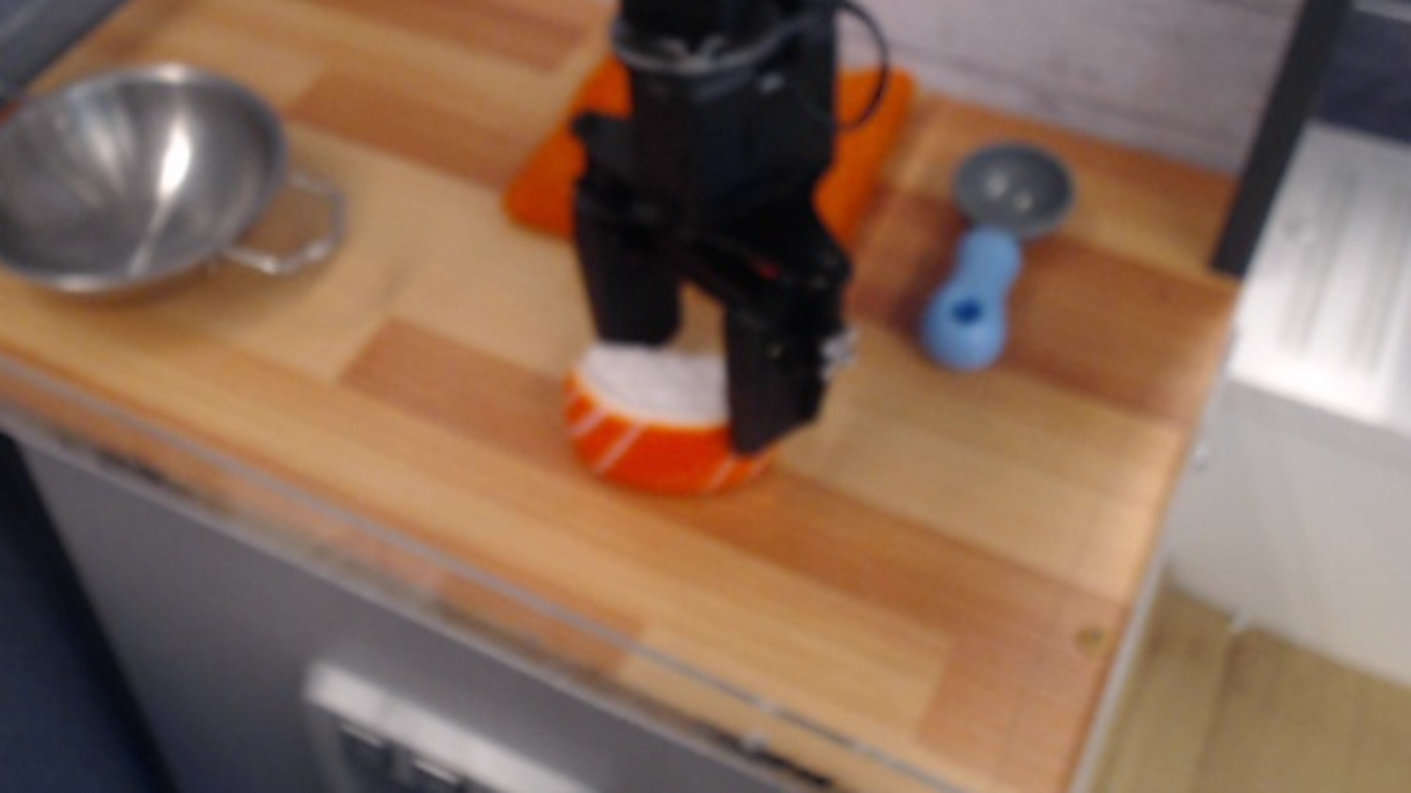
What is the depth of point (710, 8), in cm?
34.4
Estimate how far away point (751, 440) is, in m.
0.393
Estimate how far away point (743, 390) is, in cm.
38.3
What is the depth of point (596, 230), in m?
0.412
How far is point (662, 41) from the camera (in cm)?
35.4
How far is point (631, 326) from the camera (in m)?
0.435
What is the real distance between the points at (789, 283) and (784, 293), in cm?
0.4
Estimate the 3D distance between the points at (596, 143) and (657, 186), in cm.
3.2
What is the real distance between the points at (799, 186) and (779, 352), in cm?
4.2
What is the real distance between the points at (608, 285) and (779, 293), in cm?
6.8
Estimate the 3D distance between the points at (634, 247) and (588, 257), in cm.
1.3
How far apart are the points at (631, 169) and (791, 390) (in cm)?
7.0
